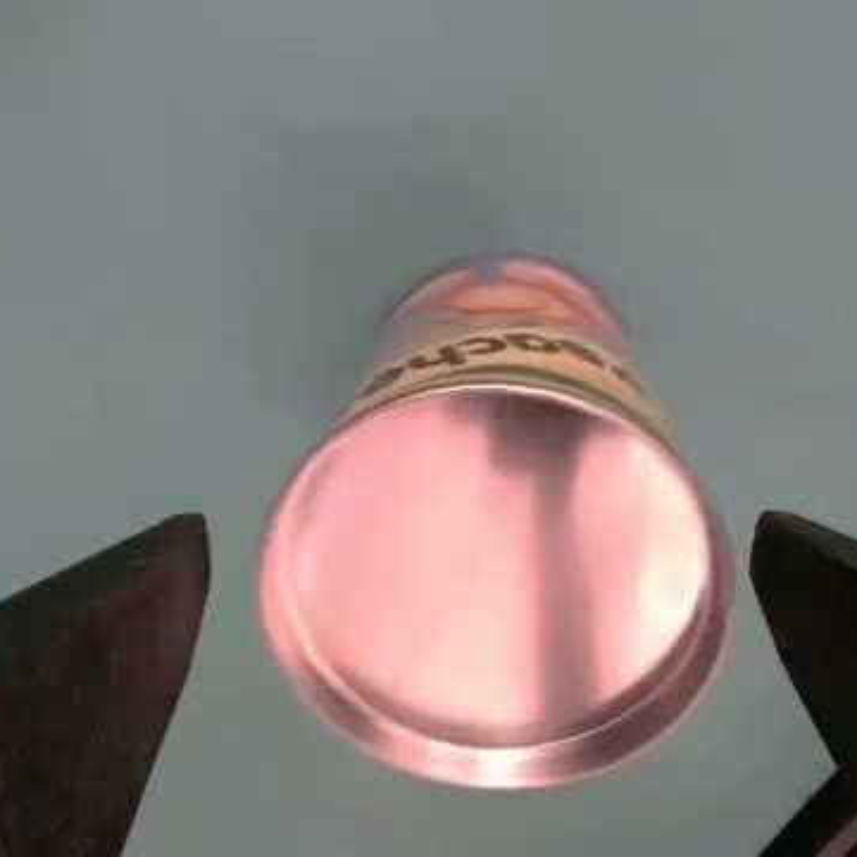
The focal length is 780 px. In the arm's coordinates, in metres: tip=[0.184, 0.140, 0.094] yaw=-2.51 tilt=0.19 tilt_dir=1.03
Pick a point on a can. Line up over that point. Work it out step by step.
Can: at (493, 565)
Spot straight below the gripper: (508, 497)
Error right in the picture ≈ -0.002 m
Error up in the picture ≈ -0.013 m
Picture right, in the arm's axes = (cos(yaw), sin(yaw)) = (cos(-2.51), sin(-2.51)) = (-0.807, -0.590)
Picture up, in the arm's axes = (-sin(yaw), cos(yaw)) = (0.590, -0.807)
Move = error right · picture right + error up · picture up = -0.002 · (-0.807, -0.590) + (-0.013) · (0.590, -0.807) = (-0.006, 0.012) m
Goal = tip + move = (0.184, 0.140) + (-0.006, 0.012) = (0.178, 0.152) m
Length of the move = √((-0.006)² + 0.012²) = 0.013 m
Lined up before moving (within 0.02 m)? 0.013 < 0.02, so yes
